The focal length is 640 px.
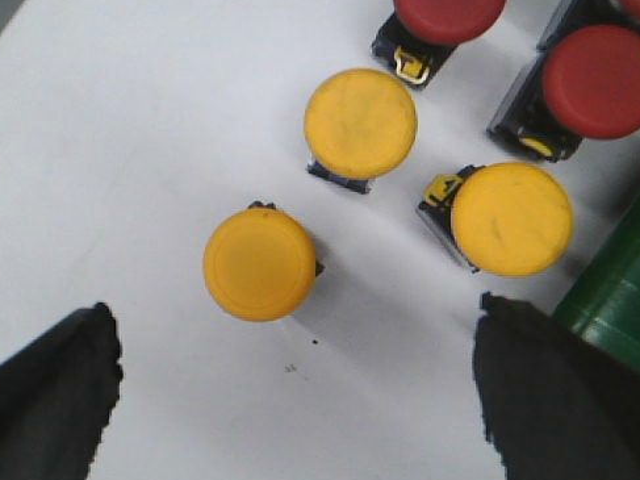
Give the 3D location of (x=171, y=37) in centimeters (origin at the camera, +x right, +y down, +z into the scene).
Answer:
(-6.8, -9.3, 28.9)

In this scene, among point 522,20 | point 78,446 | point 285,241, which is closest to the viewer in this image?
point 78,446

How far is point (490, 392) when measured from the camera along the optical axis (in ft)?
0.372

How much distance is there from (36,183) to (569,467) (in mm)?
266

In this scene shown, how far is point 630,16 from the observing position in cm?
22.0

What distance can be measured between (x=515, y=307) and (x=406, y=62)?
16.1 cm

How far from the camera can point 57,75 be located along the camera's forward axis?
0.950ft

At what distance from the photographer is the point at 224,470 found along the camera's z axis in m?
0.293

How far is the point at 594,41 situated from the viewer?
213mm

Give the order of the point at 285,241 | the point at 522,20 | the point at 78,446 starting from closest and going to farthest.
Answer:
the point at 78,446
the point at 285,241
the point at 522,20

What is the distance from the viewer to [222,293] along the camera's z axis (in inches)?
8.51

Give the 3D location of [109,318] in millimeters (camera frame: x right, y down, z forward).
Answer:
(-37, 14, 115)

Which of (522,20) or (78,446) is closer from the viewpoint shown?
(78,446)

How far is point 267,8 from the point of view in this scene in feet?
0.946

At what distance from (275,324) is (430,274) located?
7.3cm

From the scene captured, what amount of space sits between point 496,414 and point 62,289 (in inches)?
9.14

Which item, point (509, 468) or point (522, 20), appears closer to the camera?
point (509, 468)

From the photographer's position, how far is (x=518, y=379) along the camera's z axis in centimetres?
10.3

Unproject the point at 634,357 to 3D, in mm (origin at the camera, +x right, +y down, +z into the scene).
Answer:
(102, 38, 219)

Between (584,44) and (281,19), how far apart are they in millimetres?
133

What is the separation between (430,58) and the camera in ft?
0.828

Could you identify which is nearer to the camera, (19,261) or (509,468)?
(509,468)

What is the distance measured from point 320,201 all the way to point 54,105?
0.130 meters
